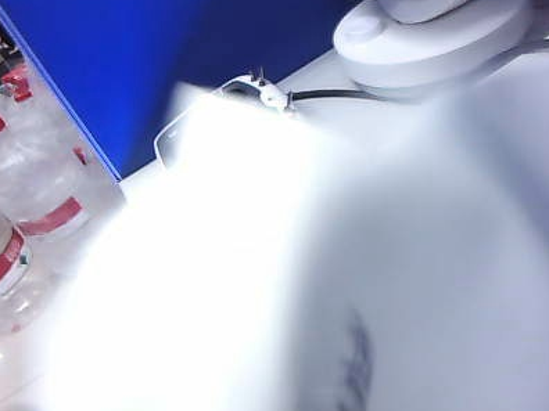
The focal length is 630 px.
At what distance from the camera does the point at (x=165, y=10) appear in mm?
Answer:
709
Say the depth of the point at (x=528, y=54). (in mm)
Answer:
557
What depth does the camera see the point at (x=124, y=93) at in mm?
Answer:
742
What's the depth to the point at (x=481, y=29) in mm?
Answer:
640
